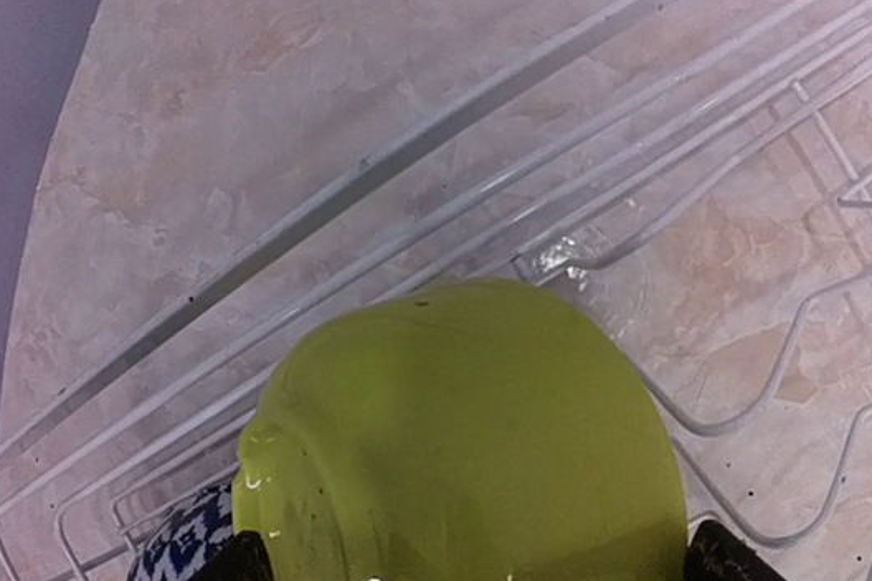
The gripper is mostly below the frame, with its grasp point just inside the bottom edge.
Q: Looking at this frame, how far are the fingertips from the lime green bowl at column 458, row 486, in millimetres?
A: approx. 24 millimetres
